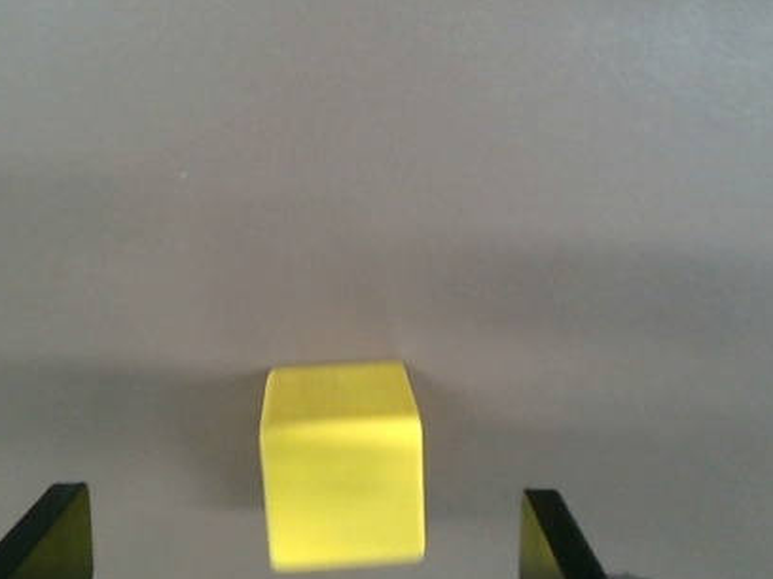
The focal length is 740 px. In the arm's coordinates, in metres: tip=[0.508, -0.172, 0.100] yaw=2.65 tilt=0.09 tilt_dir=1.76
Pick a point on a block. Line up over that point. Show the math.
Block: pixel (341, 432)
Going straight down, the gripper lands at: (311, 352)
Gap right in the image ≈ 0.010 m
Gap up in the image ≈ -0.012 m
Image right, in the arm's axes = (cos(yaw), sin(yaw)) = (cos(2.65), sin(2.65)) = (-0.882, 0.472)
Image up, in the arm's axes = (-sin(yaw), cos(yaw)) = (-0.472, -0.882)
Move = gap right × image right + gap up × image up = 0.010 × (-0.882, 0.472) + (-0.012) × (-0.472, -0.882) = (-0.003, 0.015) m
New position = tip + move = (0.508, -0.172) + (-0.003, 0.015) = (0.505, -0.157) m
Distance to move = √((-0.003)² + 0.015²) = 0.015 m
Lined up to begin with (within 0.02 m)? 0.015 < 0.02, so yes
